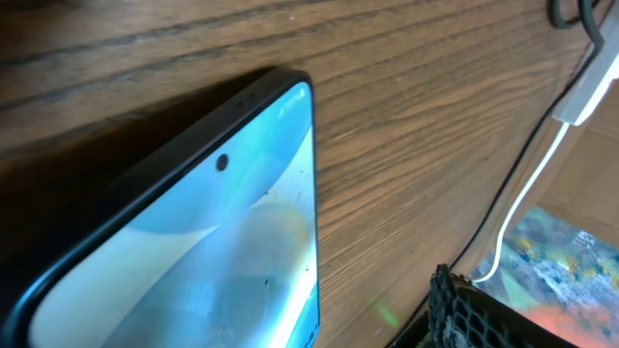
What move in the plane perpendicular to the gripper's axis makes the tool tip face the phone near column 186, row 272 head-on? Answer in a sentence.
In the wrist camera view, aligning the jaws with the phone near column 186, row 272 takes a move of 2.7 cm left and 2.2 cm up.

